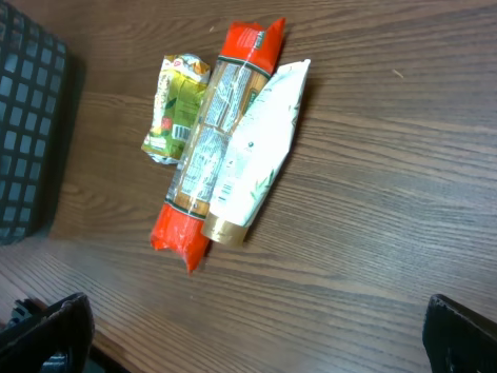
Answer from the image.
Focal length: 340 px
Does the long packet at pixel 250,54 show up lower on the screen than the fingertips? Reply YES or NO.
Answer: NO.
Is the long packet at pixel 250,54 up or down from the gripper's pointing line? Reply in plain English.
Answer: It's up.
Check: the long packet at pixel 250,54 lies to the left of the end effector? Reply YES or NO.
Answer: YES
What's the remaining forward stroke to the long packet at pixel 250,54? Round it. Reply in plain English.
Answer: Approx. 34 cm.
